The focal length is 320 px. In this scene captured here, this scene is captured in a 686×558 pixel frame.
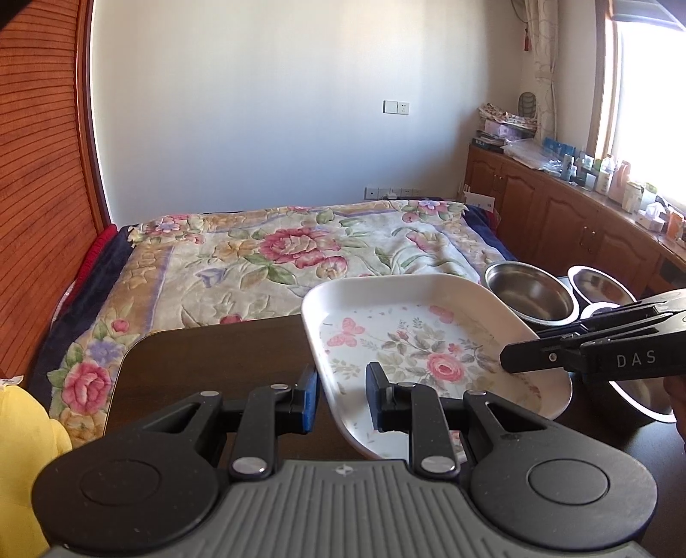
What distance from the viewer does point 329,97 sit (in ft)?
5.403

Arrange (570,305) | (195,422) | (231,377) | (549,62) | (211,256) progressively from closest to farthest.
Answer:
(195,422) < (231,377) < (570,305) < (211,256) < (549,62)

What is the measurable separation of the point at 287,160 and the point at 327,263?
1179 millimetres

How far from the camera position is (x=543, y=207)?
144.8 cm

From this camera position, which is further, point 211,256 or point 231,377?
point 211,256

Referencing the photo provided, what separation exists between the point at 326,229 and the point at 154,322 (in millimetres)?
694

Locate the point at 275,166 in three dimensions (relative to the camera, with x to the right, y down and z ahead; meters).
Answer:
(-0.431, -0.819, 1.828)

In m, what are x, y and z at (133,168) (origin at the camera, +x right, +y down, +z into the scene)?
(-1.338, -0.824, 1.562)

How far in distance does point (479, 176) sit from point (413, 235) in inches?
48.71

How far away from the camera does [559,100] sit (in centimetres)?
142.4

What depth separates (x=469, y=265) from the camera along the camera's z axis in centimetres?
101.6

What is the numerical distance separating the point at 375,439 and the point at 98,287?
91.5 centimetres

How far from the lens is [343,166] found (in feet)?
6.325

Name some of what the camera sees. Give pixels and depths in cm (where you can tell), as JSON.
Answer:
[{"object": "dark wooden table", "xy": [206, 365], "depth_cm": 28.3}, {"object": "yellow soft toy", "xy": [23, 450]}, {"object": "floral tray", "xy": [411, 343], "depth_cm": 20.5}]

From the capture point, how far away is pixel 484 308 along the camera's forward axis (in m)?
0.228

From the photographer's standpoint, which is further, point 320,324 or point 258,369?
point 258,369

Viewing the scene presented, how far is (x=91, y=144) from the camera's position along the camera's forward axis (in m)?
0.707

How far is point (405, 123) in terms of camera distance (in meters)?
1.831
